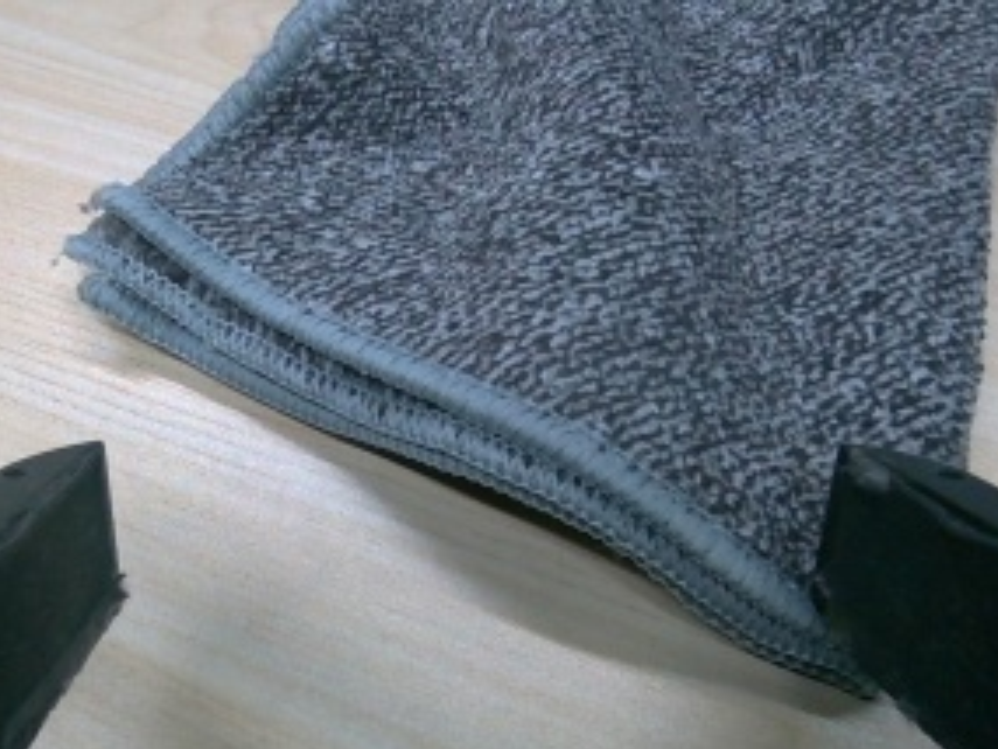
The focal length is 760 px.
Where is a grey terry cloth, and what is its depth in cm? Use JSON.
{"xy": [569, 236], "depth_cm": 11.3}
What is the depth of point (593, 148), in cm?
11.9
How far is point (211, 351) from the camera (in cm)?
13.0
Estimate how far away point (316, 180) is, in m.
0.14
